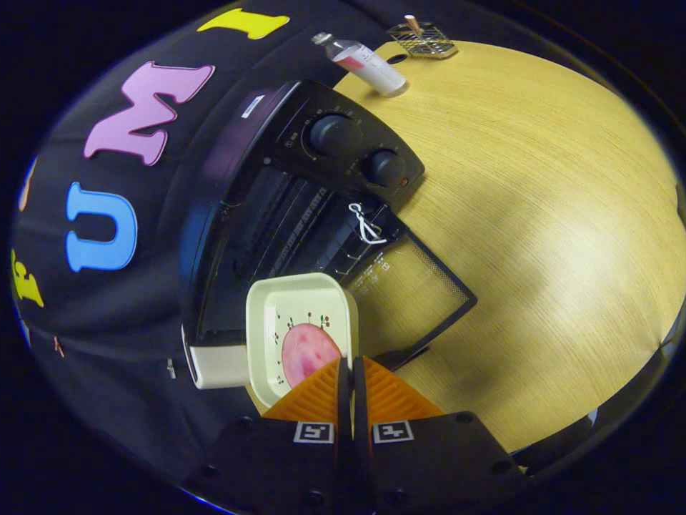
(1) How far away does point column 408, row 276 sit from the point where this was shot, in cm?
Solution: 25.6 cm
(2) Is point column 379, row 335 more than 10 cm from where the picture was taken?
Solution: Yes
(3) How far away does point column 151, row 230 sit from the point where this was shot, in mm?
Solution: 530 mm
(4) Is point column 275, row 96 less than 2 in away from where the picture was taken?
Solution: No
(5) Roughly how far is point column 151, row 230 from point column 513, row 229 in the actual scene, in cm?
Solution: 83.0 cm
